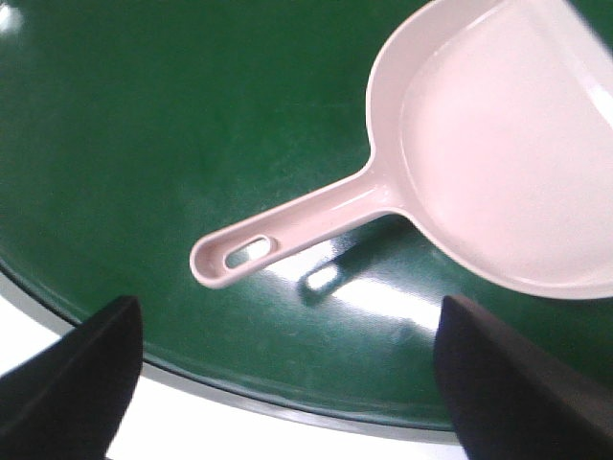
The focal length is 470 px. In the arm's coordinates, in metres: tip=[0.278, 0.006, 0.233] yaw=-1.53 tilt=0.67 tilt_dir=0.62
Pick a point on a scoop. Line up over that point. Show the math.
Scoop: at (490, 100)
Going straight down, the gripper lands at: (412, 305)
Gap right in the picture ≈ 0.056 m
Gap up in the picture ≈ 0.140 m
Picture right, in the arm's axes = (cos(yaw), sin(yaw)) = (cos(-1.53), sin(-1.53)) = (0.041, -0.999)
Picture up, in the arm's axes = (-sin(yaw), cos(yaw)) = (0.999, 0.041)
Move = gap right × picture right + gap up × picture up = 0.056 × (0.041, -0.999) + 0.140 × (0.999, 0.041) = (0.142, -0.050) m
New position = tip + move = (0.278, 0.006) + (0.142, -0.050) = (0.420, -0.044) m
Length of the move = √(0.142² + (-0.050)²) = 0.151 m
Lined up to begin with (within 0.02 m)? 0.151 ≥ 0.02, so no
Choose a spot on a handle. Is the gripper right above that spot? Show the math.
Handle: at (337, 208)
Going straight down, the gripper lands at: (412, 305)
Gap right in the picture ≈ -0.031 m
Gap up in the picture ≈ 0.056 m
Picture right, in the arm's axes = (cos(yaw), sin(yaw)) = (cos(-1.53), sin(-1.53)) = (0.041, -0.999)
Picture up, in the arm's axes = (-sin(yaw), cos(yaw)) = (0.999, 0.041)
Move = gap right × picture right + gap up × picture up = -0.031 × (0.041, -0.999) + 0.056 × (0.999, 0.041) = (0.055, 0.033) m
New position = tip + move = (0.278, 0.006) + (0.055, 0.033) = (0.333, 0.039) m
Length of the move = √(0.055² + 0.033²) = 0.064 m
Lined up (within 0.02 m)? 0.064 ≥ 0.02, so no
